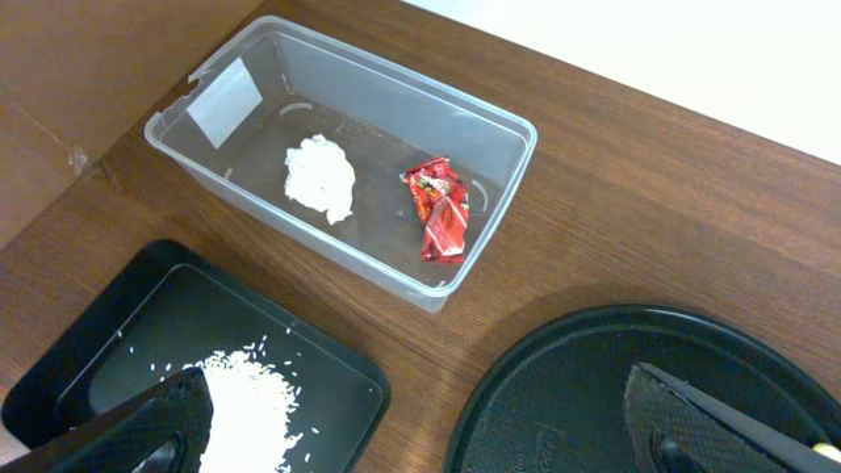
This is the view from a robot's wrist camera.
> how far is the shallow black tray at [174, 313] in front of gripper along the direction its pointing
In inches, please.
10.1 inches.
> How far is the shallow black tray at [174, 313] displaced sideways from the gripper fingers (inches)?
9.2 inches left.
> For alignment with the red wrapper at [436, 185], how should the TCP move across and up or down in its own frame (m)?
0.014 meters right, 0.070 meters down.
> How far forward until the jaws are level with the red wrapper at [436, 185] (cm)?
33.6 centimeters.
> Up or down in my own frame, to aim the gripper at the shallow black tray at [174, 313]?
Down.
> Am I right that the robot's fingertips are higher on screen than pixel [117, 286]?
No.
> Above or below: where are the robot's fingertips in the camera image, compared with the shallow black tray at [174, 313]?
Below.
